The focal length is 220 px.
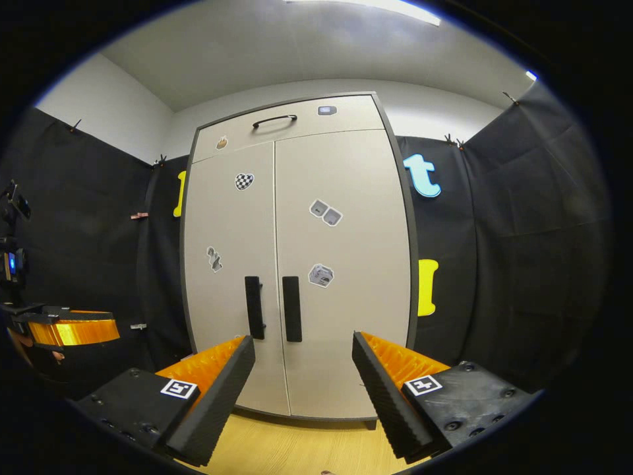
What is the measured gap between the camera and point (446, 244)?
892 millimetres

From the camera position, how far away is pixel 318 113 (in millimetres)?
448

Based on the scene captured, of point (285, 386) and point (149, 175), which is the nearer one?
point (285, 386)

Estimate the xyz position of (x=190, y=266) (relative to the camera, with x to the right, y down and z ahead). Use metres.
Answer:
(-0.294, 0.078, 0.426)

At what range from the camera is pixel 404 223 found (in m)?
0.36

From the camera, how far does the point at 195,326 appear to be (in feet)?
1.33

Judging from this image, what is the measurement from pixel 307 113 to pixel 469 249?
3.276ft

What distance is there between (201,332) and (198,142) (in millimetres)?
600

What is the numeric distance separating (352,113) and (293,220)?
0.34 meters

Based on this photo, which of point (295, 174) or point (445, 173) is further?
point (445, 173)

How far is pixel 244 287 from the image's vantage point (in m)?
0.39

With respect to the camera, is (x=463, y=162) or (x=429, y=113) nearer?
(x=463, y=162)

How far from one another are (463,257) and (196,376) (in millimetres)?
1136

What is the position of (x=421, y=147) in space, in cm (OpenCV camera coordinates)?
(60.9, -58.0, 98.8)

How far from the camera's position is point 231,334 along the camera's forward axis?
0.39 metres

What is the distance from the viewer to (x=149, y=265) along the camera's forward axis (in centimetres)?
90.7

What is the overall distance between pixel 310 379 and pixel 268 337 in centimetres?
13.8

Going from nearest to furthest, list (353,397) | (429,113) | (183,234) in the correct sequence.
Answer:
(353,397), (183,234), (429,113)

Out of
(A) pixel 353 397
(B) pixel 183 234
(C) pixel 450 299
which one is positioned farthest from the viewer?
(C) pixel 450 299

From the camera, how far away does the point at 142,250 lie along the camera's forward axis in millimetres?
901

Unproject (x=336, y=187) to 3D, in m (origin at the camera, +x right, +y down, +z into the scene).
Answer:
(0.039, -0.105, 0.382)

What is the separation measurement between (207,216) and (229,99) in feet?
5.74

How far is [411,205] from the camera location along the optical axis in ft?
1.20
